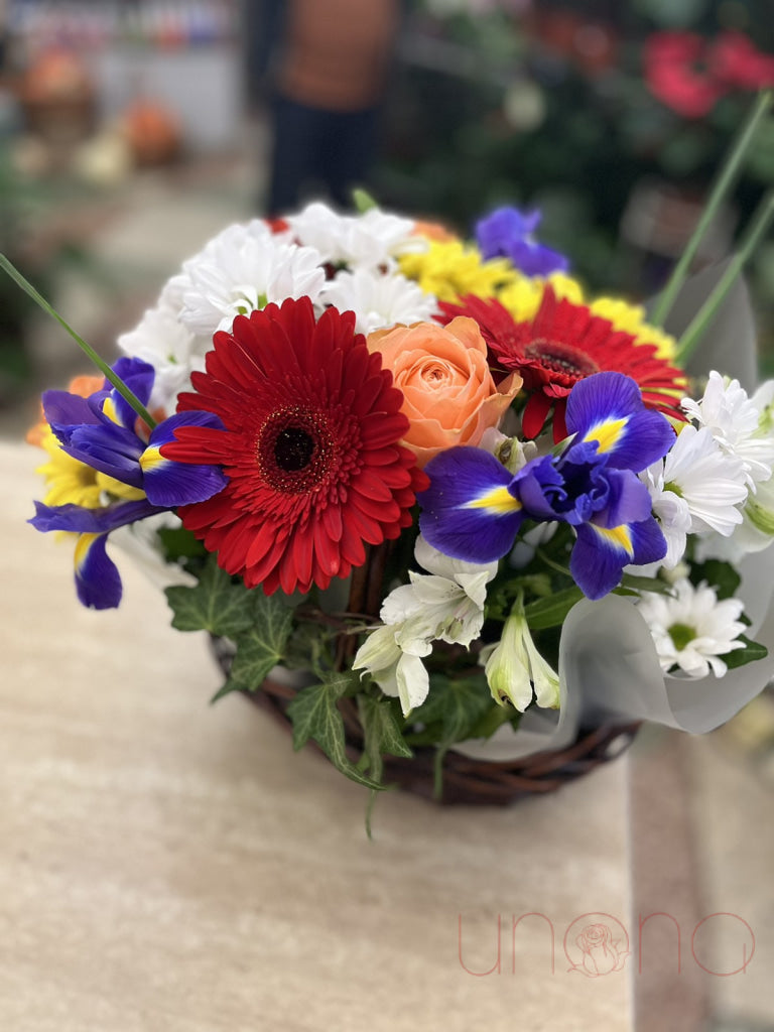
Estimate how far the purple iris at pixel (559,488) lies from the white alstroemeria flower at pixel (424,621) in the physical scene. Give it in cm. 7.3 centimetres
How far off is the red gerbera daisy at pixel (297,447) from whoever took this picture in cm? 45.7 centimetres
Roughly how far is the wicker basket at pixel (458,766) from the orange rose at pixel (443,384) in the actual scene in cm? 18.5 centimetres
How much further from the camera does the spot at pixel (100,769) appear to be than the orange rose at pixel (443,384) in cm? 17.2 centimetres
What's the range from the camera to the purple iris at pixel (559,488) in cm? 42.9 centimetres
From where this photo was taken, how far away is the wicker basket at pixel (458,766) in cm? 54.7 centimetres
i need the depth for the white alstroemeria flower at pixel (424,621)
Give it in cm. 46.1 centimetres
